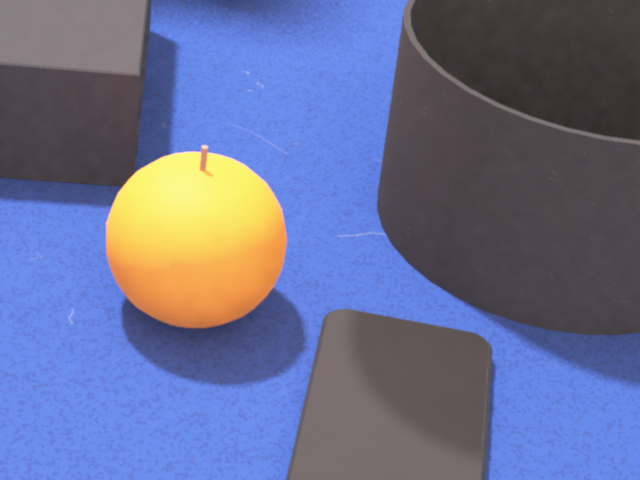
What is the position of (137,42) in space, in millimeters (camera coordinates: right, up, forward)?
(-82, 89, 610)

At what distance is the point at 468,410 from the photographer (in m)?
0.510

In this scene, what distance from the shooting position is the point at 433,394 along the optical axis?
51.5 cm

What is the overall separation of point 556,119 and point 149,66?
0.214 meters

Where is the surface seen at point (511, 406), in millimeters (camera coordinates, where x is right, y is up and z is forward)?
(74, -65, 527)

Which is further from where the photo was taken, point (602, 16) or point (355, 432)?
point (602, 16)

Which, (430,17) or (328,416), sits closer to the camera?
(328,416)

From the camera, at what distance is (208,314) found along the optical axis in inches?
20.31

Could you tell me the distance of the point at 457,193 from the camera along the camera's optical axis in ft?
1.828

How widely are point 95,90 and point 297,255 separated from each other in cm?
11.3

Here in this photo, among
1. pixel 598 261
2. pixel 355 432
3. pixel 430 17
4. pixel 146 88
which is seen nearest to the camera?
pixel 355 432

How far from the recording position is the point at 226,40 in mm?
752

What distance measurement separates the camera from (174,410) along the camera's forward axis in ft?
1.647

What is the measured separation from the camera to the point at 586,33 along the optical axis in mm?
669

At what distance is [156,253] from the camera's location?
50.3 cm

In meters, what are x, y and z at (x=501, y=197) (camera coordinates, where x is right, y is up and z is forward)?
(0.073, 0.017, 0.544)

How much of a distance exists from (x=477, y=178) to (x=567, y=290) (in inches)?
2.38

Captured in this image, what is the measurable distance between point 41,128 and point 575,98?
0.269m

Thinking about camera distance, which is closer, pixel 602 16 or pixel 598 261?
pixel 598 261

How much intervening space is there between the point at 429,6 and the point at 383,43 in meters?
0.151

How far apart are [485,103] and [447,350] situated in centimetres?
9.8

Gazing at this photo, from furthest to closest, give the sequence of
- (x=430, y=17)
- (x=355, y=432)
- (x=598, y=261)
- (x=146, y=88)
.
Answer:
(x=146, y=88) → (x=430, y=17) → (x=598, y=261) → (x=355, y=432)

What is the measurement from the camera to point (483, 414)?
509 mm
